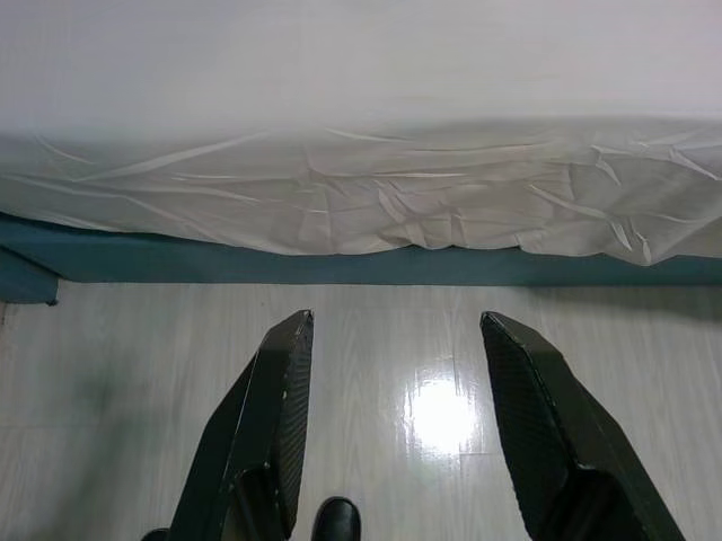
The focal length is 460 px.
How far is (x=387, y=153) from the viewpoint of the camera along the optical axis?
0.41 metres

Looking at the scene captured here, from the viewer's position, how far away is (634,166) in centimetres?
43.0

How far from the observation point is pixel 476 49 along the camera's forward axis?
1.370 ft

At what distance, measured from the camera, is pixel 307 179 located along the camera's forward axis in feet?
1.45

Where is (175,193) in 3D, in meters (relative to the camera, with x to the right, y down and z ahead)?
(-0.197, -0.074, 0.462)

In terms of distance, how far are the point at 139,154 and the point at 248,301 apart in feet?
1.27

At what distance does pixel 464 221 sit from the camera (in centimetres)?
52.2

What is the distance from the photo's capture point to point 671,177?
0.45 m

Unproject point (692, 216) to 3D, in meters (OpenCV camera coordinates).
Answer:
(0.356, -0.053, 0.495)

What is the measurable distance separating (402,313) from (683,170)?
45.3 cm

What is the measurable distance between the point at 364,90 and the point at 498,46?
5.20 inches

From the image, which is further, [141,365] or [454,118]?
[141,365]

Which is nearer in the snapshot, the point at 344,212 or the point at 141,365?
the point at 344,212

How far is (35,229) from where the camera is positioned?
0.57 meters

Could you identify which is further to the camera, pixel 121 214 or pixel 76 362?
pixel 76 362

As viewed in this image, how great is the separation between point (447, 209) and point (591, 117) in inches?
6.39

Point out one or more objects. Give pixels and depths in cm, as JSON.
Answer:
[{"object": "glossy pale floor", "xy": [451, 339], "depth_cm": 77.2}]

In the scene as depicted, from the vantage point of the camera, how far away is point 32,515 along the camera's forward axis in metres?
0.69
